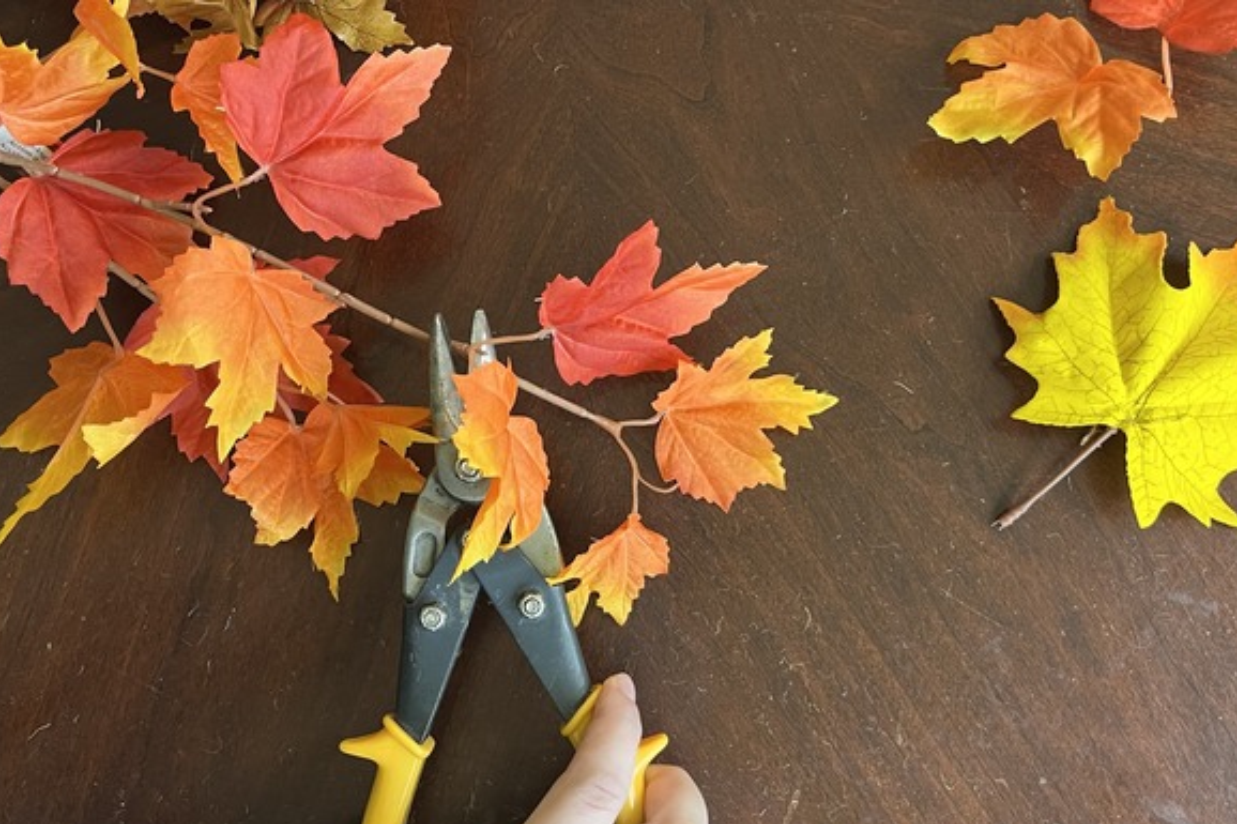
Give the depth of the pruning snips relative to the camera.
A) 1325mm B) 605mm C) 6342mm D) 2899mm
B
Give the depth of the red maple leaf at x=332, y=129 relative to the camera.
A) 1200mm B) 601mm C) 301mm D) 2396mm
B
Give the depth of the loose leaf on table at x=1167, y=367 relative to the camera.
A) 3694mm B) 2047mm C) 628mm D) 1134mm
C
